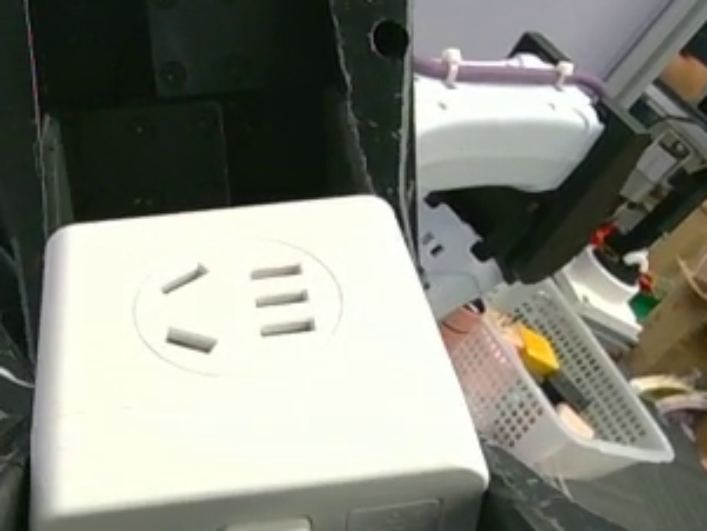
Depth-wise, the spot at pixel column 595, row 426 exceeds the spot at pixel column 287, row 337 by 40.7 in.
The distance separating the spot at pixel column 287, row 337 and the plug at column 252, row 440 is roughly 0.8 in.
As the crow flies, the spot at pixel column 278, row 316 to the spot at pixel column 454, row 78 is 13.3 in.
